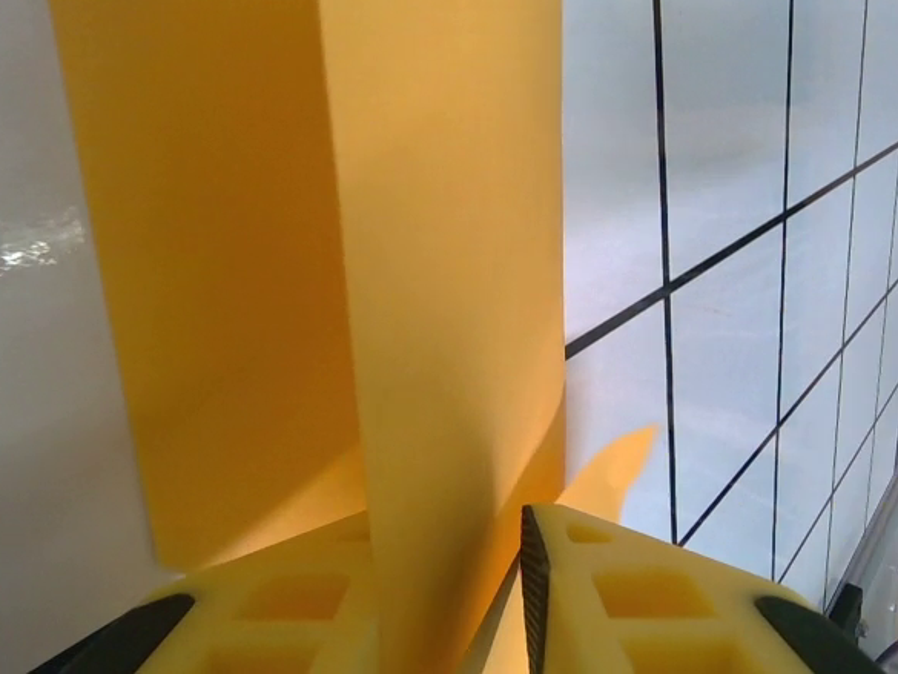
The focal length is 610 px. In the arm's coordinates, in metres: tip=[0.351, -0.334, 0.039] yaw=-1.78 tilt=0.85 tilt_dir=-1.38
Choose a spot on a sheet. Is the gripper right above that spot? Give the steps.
Sheet: pixel (286, 244)
Going straight down, the gripper lands at: (474, 530)
Gap right in the picture ≈ -0.013 m
Gap up in the picture ≈ 0.043 m
Picture right, in the arm's axes = (cos(yaw), sin(yaw)) = (cos(-1.78), sin(-1.78)) = (-0.208, -0.978)
Picture up, in the arm's axes = (-sin(yaw), cos(yaw)) = (0.978, -0.208)
Move = gap right × picture right + gap up × picture up = -0.013 × (-0.208, -0.978) + 0.043 × (0.978, -0.208) = (0.045, 0.004) m
Target = tip + move = (0.351, -0.334) + (0.045, 0.004) = (0.396, -0.330) m
Distance to move = √(0.045² + 0.004²) = 0.045 m
Lined up (within 0.02 m)? 0.045 ≥ 0.02, so no
